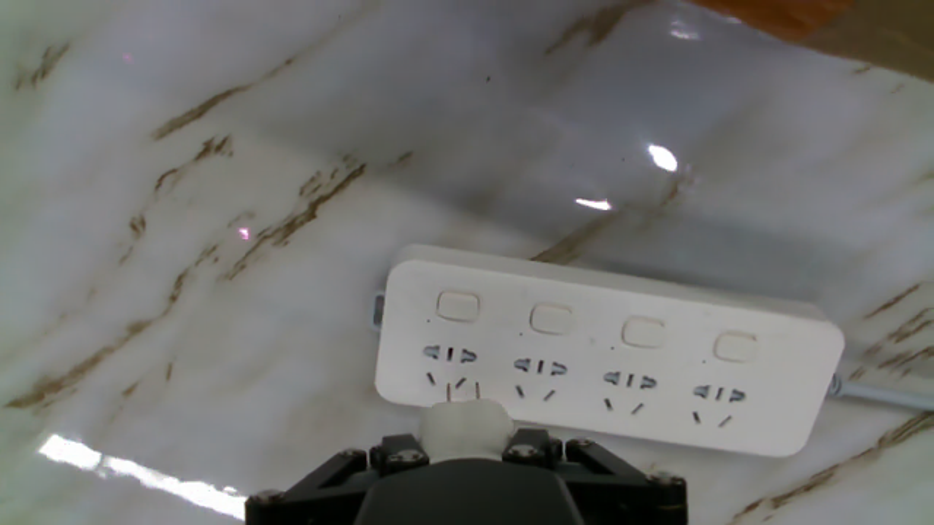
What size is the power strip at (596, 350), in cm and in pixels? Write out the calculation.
True size: about 20.7 cm
Endpoints: (383, 320), (828, 384)
Size in pixels = sqrt((828 - 383)^2 + (384 - 320)^2) = 450 px
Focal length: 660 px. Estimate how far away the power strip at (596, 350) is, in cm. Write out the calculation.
Distance = focal length * true size / size in pixels = 660 * 20.7 / 450 = 30.4 cm
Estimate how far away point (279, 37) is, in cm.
28.0
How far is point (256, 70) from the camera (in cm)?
28.5
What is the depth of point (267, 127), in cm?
29.4
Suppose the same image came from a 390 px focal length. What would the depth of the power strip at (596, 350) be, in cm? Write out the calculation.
Distance = focal length * true size / size in pixels = 390 * 20.7 / 450 = 17.9 cm
